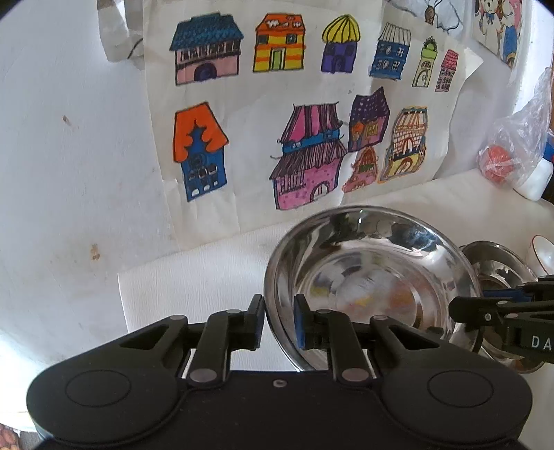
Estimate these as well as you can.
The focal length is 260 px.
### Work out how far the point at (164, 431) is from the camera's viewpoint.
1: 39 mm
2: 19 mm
1

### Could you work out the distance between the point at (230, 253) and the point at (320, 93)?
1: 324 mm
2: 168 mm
2

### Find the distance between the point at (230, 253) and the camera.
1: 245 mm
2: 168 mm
1

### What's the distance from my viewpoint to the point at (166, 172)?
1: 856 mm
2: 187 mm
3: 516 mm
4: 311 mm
2

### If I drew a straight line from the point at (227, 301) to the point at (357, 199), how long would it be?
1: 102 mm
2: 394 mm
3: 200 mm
3

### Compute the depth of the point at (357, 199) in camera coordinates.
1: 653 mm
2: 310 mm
2

